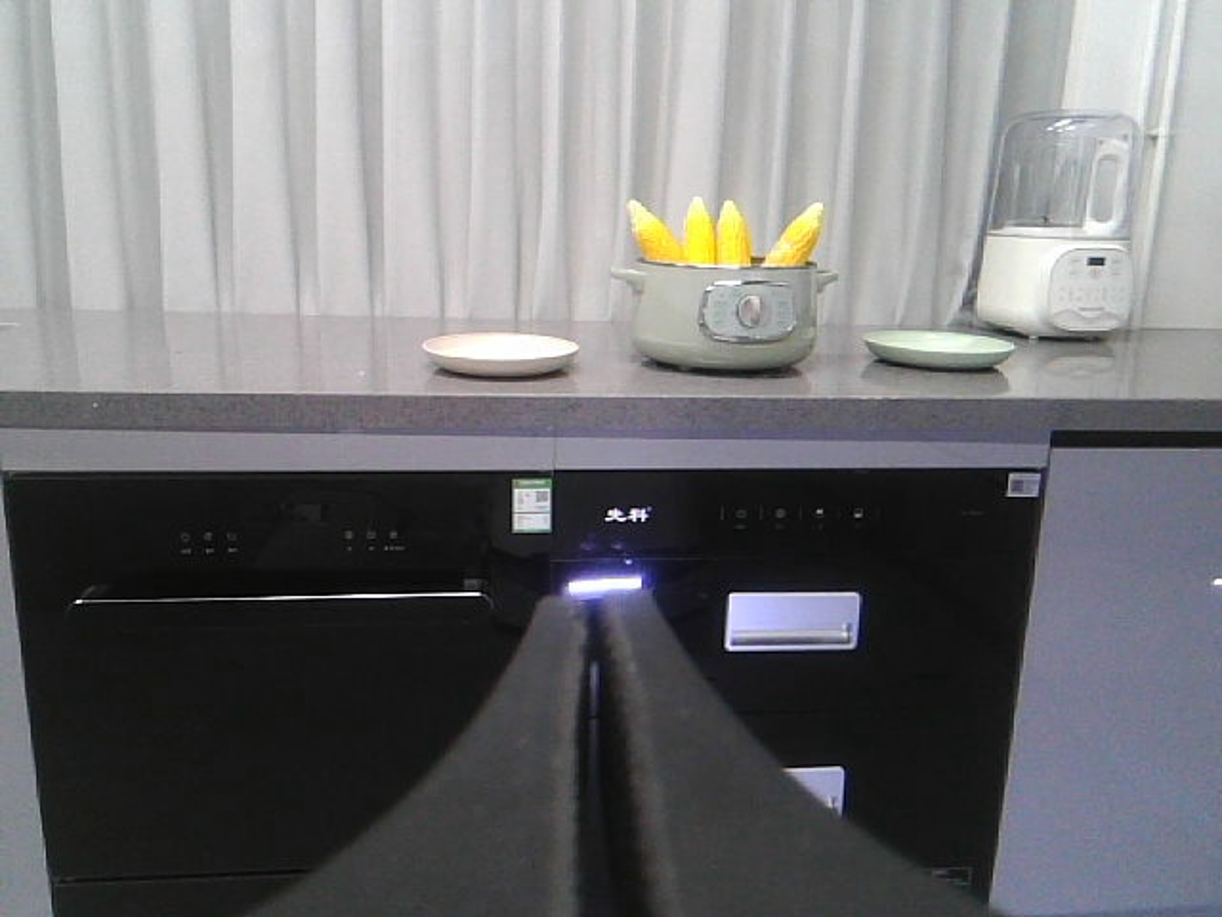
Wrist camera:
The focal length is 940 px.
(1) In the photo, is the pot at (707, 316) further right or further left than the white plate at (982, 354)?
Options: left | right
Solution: left
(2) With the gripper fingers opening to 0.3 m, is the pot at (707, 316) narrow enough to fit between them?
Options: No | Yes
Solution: Yes
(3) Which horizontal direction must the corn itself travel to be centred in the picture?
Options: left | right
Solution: left
